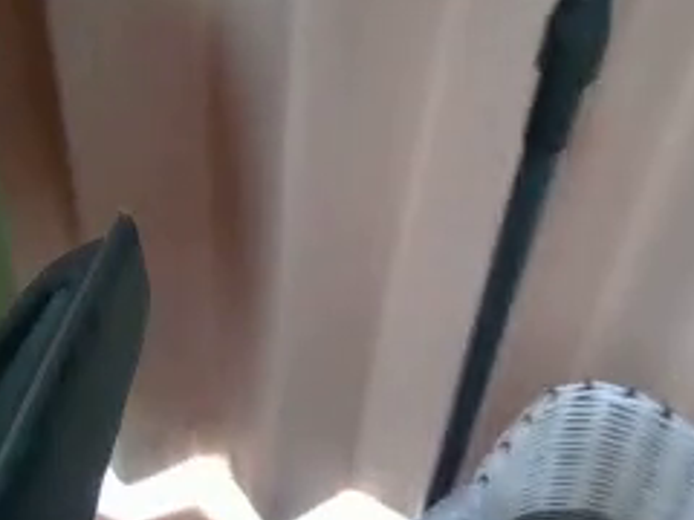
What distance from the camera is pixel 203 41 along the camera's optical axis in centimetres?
75.5

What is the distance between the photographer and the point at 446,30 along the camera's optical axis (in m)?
0.723

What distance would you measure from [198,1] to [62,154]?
20.7cm

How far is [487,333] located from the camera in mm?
824

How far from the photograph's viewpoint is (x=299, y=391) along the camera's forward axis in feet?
3.441

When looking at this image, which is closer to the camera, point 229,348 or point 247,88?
point 247,88

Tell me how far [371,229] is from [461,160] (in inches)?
4.76

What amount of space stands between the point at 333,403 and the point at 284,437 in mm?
91

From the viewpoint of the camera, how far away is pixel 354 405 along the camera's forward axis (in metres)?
1.068

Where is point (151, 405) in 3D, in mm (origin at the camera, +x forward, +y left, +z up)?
(1074, 217, -166)

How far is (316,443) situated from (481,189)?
0.424 meters

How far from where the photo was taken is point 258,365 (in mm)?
1035

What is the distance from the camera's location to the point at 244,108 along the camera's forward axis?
799 millimetres

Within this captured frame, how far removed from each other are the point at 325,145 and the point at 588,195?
0.236 m

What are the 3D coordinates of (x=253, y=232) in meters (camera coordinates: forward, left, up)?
(0.898, 0.085, 0.025)

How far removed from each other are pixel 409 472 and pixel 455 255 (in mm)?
371

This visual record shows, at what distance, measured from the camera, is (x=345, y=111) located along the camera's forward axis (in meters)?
0.790

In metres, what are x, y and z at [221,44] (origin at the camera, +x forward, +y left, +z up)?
(0.759, 0.096, 0.169)

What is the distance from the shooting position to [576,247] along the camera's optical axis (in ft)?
2.850
